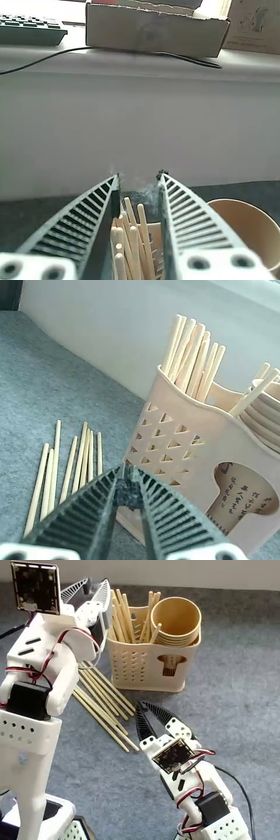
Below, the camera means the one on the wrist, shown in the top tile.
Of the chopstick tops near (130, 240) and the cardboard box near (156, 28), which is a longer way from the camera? cardboard box
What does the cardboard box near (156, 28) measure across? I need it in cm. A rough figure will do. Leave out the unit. 5
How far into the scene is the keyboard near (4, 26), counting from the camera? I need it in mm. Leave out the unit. 306
